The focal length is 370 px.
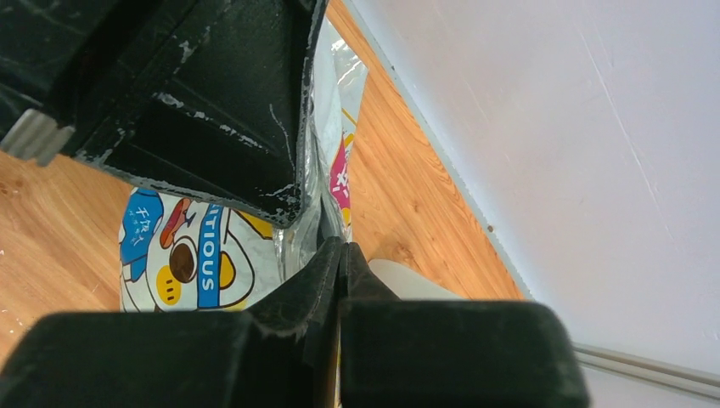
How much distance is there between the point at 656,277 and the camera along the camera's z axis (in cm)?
49.1

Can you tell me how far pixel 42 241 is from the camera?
314 millimetres

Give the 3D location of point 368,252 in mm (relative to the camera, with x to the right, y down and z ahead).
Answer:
(16, 68, 487)

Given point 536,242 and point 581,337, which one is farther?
point 581,337

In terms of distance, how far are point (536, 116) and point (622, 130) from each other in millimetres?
93

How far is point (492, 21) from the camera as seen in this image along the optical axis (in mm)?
419

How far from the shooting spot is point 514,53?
0.426 meters

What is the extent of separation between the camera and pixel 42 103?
60mm

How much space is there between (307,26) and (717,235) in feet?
1.740

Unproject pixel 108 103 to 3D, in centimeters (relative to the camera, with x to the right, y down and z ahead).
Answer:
(-5.1, -2.0, 7.4)

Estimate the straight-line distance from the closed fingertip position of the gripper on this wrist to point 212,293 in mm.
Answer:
87

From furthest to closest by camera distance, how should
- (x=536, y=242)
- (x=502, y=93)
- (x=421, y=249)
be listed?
(x=536, y=242) > (x=421, y=249) > (x=502, y=93)

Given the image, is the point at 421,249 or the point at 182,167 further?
the point at 421,249

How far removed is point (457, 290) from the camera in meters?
0.567

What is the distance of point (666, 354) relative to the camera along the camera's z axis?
565mm

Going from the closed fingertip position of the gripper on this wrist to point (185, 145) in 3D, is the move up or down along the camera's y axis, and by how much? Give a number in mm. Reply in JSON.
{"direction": "up", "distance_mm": 33}

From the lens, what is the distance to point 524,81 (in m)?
0.438

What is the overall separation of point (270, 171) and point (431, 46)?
441 mm

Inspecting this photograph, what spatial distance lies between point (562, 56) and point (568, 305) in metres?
0.448

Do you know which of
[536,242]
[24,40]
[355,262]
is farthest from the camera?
[536,242]

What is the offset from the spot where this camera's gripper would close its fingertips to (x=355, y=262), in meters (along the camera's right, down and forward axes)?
(0.006, 0.001, -0.033)

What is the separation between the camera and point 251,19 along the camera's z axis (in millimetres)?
89

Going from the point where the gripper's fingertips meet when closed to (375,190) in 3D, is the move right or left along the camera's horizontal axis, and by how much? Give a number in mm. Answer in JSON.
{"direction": "right", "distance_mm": 33}

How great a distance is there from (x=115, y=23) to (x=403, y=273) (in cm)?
39.2

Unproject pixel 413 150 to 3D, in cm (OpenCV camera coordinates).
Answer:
(8.6, -7.7, 54.5)

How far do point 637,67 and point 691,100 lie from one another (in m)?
0.057

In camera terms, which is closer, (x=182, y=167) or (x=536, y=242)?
(x=182, y=167)
